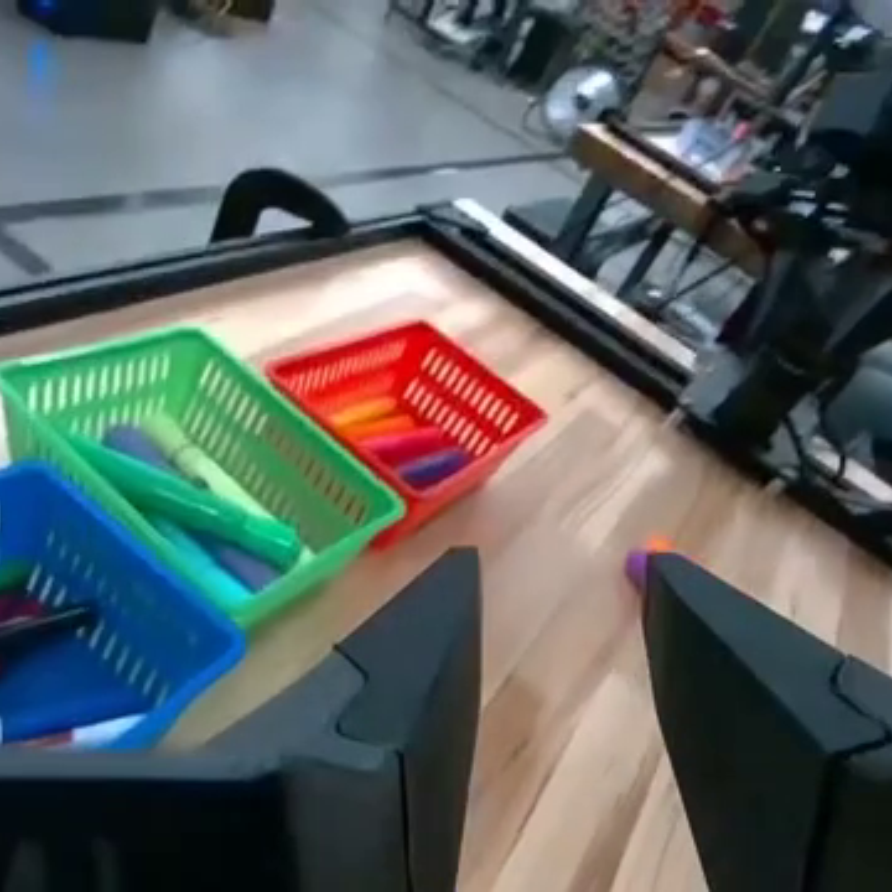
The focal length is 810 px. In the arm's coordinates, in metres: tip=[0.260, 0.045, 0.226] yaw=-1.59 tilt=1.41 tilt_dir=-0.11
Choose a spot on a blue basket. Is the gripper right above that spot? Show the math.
Blue basket: pixel (154, 652)
Spot straight below the gripper: below the image
Error right in the image ~ -0.058 m
Error up in the image ~ 0.134 m
Image right, in the arm's axes = (cos(yaw), sin(yaw)) = (cos(-1.59), sin(-1.59)) = (-0.019, -1.000)
Image up, in the arm's axes = (-sin(yaw), cos(yaw)) = (1.000, -0.019)
Move = error right * image right + error up * image up = -0.058 * (-0.019, -1.000) + 0.134 * (1.000, -0.019) = (0.135, 0.055) m
New position = tip + move = (0.260, 0.045) + (0.135, 0.055) = (0.395, 0.100) m
Distance to move = sqrt(0.135**2 + 0.055**2) = 0.146 m
Lined up (within 0.02 m)? 0.146 >= 0.02, so no
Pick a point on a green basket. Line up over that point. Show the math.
Green basket: pixel (164, 372)
Spot straight below the gripper: below the image
Error right in the image ~ -0.114 m
Error up in the image ~ 0.280 m
Image right, in the arm's axes = (cos(yaw), sin(yaw)) = (cos(-1.59), sin(-1.59)) = (-0.019, -1.000)
Image up, in the arm's axes = (-sin(yaw), cos(yaw)) = (1.000, -0.019)
Move = error right * image right + error up * image up = -0.114 * (-0.019, -1.000) + 0.280 * (1.000, -0.019) = (0.282, 0.109) m
New position = tip + move = (0.260, 0.045) + (0.282, 0.109) = (0.542, 0.154) m
Distance to move = sqrt(0.282**2 + 0.109**2) = 0.302 m
Lined up before moving (within 0.02 m)? 0.302 >= 0.02, so no
